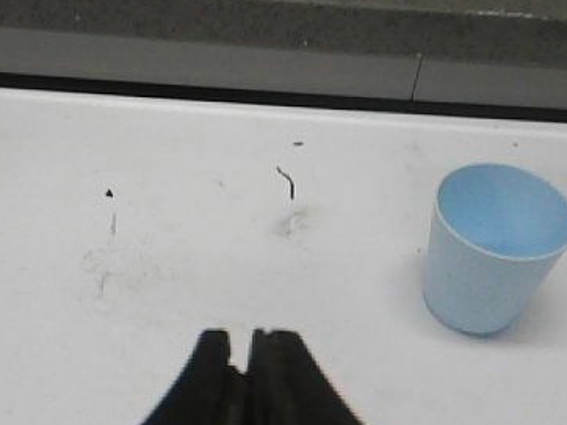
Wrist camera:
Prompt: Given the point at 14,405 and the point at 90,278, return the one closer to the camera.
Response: point at 14,405

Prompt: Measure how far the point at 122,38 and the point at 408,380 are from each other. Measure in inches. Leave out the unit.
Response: 12.8

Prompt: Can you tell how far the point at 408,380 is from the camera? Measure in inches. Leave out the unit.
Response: 17.4

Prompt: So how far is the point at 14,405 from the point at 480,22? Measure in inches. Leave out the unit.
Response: 15.7

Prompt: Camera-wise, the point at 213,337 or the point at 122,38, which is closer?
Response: point at 213,337

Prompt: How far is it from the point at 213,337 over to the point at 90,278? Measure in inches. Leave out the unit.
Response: 14.6

